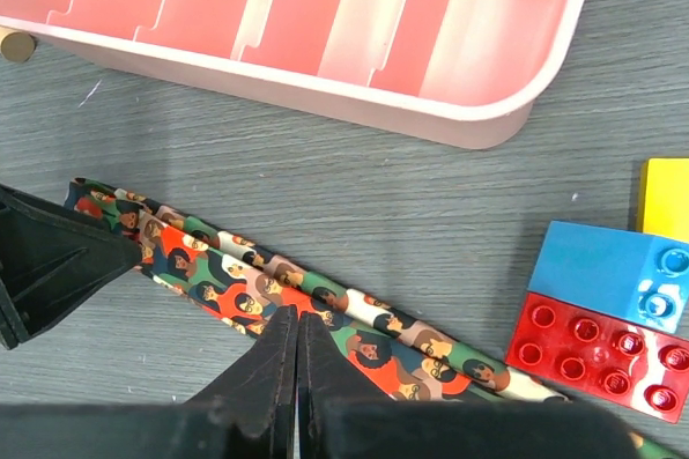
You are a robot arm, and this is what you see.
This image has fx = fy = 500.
Do you know how far the fingertips are from the pink basket at (428, 63)? Use metres. A rough figure will do. -> 0.18 m.
Which of the blue block at (622, 273) and the small roll at (16, 56) is closer to the fingertips of the robot arm? -> The blue block.
Would moving the gripper 0.03 m in its pointing direction leave it still before the red block at (591, 352)? -> No.
